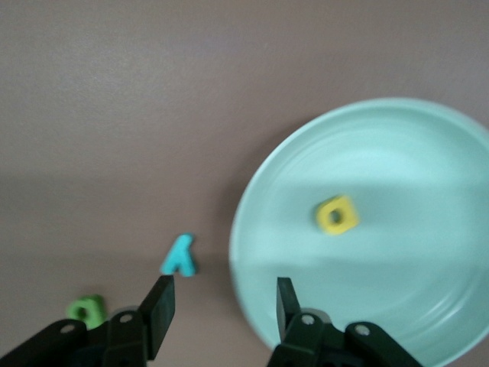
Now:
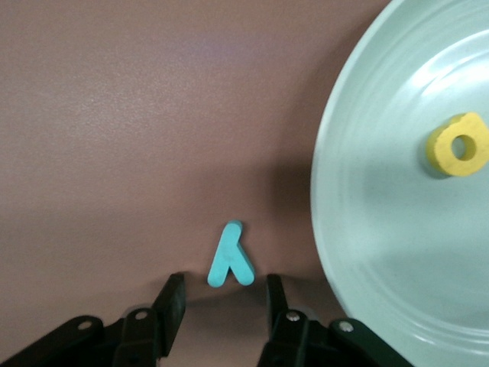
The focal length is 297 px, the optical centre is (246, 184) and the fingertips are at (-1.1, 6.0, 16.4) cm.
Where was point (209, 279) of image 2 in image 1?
[161, 269]
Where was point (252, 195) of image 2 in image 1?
[202, 218]
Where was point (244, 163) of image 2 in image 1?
[201, 191]
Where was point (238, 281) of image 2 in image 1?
[181, 273]
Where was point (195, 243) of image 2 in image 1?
[157, 243]
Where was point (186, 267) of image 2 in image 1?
[145, 258]
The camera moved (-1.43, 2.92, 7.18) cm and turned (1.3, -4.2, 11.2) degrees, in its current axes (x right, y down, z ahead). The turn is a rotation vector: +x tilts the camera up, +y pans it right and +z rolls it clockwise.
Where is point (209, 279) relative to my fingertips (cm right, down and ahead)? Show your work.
In image 1: (161, 269)
Lens distortion: small
Without the rotation = (161, 269) rotated by (-1.3, 4.2, -11.2) degrees = (202, 288)
Shift in y = 288 − 279 = 9 px, too small to triangulate
Depth by eye ≈ 15.2 cm
Right of the camera = (x − centre x) × depth ÷ focal length = (209 − 246) × 15.2 ÷ 297 = -1.9 cm
Down from the camera = (y − centre y) × depth ÷ focal length = (279 − 184) × 15.2 ÷ 297 = 4.9 cm
From the fingertips = (right, down, depth) − fingertips = (-1.9, 4.9, 15.2) − (-1.1, 6.0, 16.4) = (-0.8, -1.1, -1.2) cm
Is that point where the fingertips would close? maybe
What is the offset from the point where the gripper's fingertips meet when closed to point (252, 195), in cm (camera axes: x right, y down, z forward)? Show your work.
In image 1: (202, 218)
Lens distortion: small
Without the rotation = (202, 218) rotated by (-1.3, 4.2, -11.2) degrees = (232, 230)
Shift in y = 230 − 195 = 35 px
Pixels from centre = 230 − 184 = 46 px
Depth = (focal length × move down − pixels from centre × move ahead) ÷ shift = (297 × 2.92 − 46 × 7.18) ÷ 35 = (867.24 − 330.28) ÷ 35 = 536.96 ÷ 35 = 15.3 cm
Right of the camera = (x − centre x) × depth ÷ focal length = (252 − 246) × 15.3 ÷ 297 = 0.3 cm
Down from the camera = (y − centre y) × depth ÷ focal length = (195 − 184) × 15.3 ÷ 297 = 0.6 cm
From the fingertips = (right, down, depth) − fingertips = (0.3, 0.6, 15.3) − (-1.1, 6.0, 16.4) = (1.4, -5.4, -1.1) cm
Is that point where the fingertips would close? no
